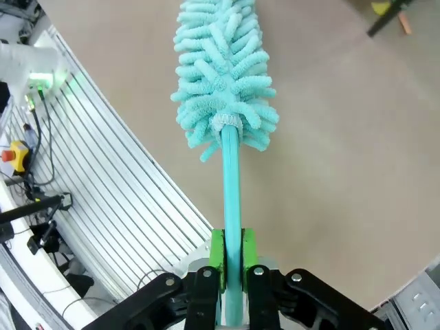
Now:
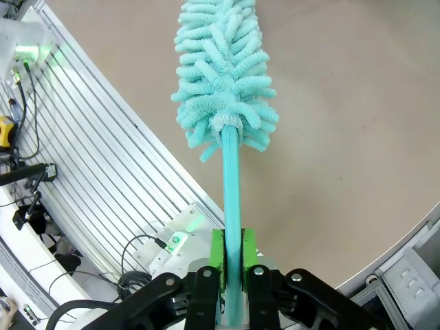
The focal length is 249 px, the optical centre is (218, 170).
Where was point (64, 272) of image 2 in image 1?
[78, 298]
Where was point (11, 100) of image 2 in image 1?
[26, 125]
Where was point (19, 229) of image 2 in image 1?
[34, 254]
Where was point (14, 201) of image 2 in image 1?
[29, 228]
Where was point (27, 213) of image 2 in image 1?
[42, 239]
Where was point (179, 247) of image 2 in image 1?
hidden
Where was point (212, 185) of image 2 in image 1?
hidden
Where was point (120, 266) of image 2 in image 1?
hidden
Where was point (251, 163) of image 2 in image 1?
[270, 212]
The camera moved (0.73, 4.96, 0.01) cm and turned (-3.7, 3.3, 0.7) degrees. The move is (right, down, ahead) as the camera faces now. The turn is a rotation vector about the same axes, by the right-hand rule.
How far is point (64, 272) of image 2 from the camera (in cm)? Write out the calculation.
Same point in image 1: (78, 298)
Lens distortion: too large to triangulate
Depth by eye ≈ 56.8 cm
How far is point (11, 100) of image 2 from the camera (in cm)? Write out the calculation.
Same point in image 1: (26, 125)
Lens distortion: too large to triangulate
Depth by eye ≈ 57.6 cm
